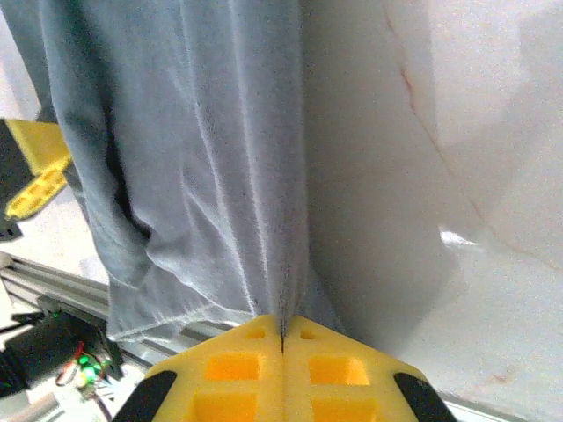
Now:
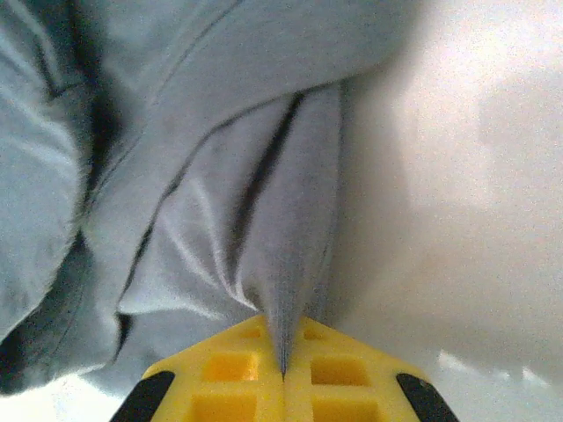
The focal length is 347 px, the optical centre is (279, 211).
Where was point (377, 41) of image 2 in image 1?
out of view
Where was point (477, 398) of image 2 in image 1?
out of view
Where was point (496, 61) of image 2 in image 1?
out of view
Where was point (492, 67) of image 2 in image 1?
out of view
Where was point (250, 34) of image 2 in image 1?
out of view
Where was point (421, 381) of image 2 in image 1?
on the gripper
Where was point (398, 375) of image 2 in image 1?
on the gripper
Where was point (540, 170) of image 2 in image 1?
out of view
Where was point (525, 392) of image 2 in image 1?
out of view
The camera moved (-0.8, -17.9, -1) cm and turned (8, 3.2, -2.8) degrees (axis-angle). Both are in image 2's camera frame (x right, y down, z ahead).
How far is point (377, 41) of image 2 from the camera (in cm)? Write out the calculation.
In image 1: out of view, so can't triangulate
Depth ≈ 8.6 cm
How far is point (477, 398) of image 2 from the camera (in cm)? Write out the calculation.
In image 1: out of view, so can't triangulate
Depth ≈ 9.0 cm
